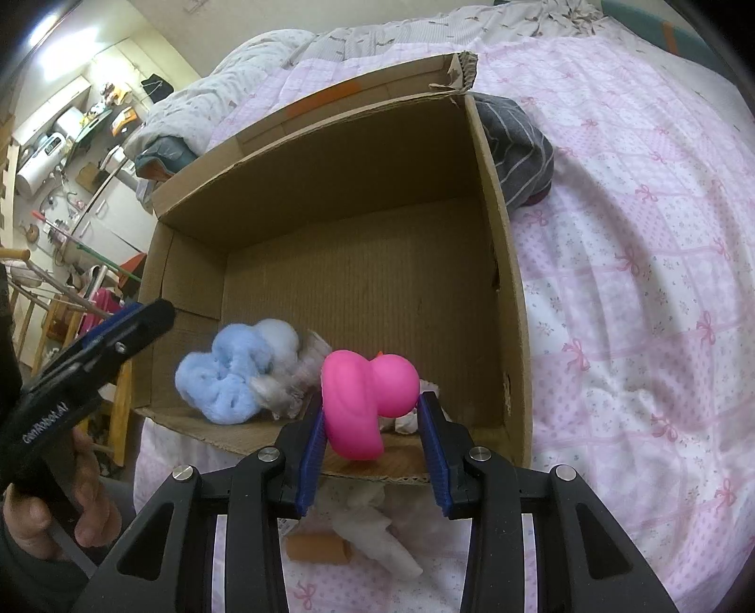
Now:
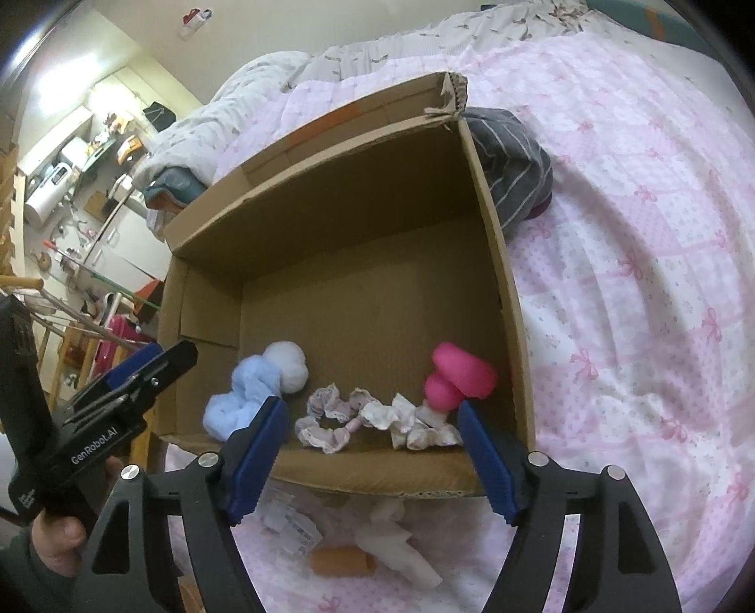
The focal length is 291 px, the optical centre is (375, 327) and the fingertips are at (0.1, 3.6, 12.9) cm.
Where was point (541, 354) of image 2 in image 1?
[533, 341]
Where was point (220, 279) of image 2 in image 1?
[205, 247]
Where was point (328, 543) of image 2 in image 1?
[304, 527]
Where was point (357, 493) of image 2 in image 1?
[337, 476]
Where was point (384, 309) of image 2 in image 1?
[374, 285]
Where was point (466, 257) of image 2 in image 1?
[461, 237]
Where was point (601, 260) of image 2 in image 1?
[599, 253]
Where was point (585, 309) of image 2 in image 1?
[580, 300]
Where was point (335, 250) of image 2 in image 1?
[326, 223]
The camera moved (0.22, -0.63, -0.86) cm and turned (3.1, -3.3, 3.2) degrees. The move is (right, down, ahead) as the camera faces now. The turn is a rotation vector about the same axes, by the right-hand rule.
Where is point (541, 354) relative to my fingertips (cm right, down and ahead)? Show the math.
Match in image 1: (533, 341)
Lens distortion: too large to triangulate
Estimated depth ≈ 17.4 cm
Right of the camera ≈ 11.3 cm
Down from the camera ≈ 1.8 cm
Offset = (right, down, depth) - fingertips = (11.3, 1.8, 17.4) - (0.1, 3.6, 12.9) = (11.2, -1.8, 4.5) cm
Between the fingers? no
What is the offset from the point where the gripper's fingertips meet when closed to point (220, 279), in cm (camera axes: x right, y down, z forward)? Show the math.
Match in image 1: (205, 247)
Lens distortion: too large to triangulate
Estimated depth ≈ 28.9 cm
Right of the camera ≈ -17.3 cm
Down from the camera ≈ -5.4 cm
Offset = (right, down, depth) - fingertips = (-17.3, -5.4, 28.9) - (0.1, 3.6, 12.9) = (-17.4, -9.0, 16.0) cm
Between the fingers? no
